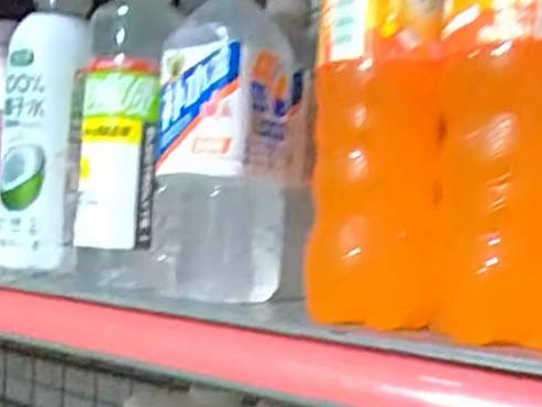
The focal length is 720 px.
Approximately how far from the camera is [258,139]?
39.9 centimetres

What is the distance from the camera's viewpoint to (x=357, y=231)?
33.5 cm

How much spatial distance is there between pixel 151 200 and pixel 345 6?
0.163 m

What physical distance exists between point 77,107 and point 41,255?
106 millimetres

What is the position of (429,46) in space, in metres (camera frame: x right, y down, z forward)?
(0.070, -0.069, 0.326)

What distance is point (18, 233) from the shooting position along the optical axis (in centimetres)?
48.2

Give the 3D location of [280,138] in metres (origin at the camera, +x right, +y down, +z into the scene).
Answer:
(0.006, -0.038, 0.421)

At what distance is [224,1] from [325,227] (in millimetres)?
170

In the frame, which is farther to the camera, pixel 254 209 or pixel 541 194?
pixel 254 209

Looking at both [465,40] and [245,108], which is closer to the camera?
[465,40]

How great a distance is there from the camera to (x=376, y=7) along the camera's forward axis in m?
0.324

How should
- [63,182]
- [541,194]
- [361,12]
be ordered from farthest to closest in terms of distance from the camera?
[63,182] > [361,12] > [541,194]

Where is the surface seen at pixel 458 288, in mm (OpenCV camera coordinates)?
(81, 37, 315)

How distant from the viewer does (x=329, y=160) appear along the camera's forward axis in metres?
0.339

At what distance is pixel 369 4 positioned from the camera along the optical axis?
324 mm

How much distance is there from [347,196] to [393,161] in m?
0.028

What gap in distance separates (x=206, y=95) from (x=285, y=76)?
0.166ft

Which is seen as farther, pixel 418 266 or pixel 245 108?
pixel 245 108

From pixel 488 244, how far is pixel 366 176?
0.062m

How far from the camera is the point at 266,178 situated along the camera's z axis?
0.402 metres

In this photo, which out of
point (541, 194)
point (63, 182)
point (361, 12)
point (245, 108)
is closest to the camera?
point (541, 194)

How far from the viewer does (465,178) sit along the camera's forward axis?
308 mm

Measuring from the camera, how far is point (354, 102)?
13.16 inches
